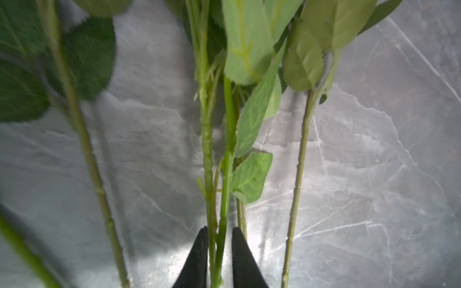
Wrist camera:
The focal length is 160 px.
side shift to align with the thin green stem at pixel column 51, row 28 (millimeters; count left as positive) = 89
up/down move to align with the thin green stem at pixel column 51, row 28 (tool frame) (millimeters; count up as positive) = 102
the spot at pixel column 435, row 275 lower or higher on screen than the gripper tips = lower
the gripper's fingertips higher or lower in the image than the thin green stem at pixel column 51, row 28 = lower
